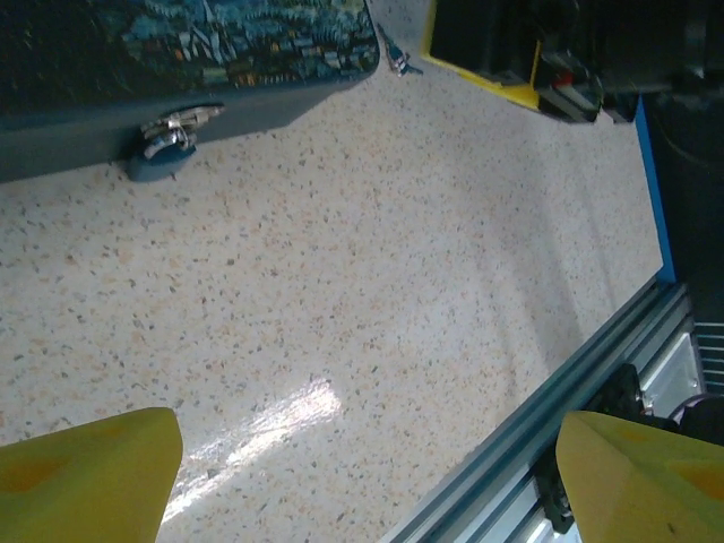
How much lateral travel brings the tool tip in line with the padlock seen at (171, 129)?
7.4 centimeters to the left
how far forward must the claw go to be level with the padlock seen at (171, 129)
approximately 10.1 centimeters
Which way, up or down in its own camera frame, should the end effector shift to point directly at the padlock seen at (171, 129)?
up
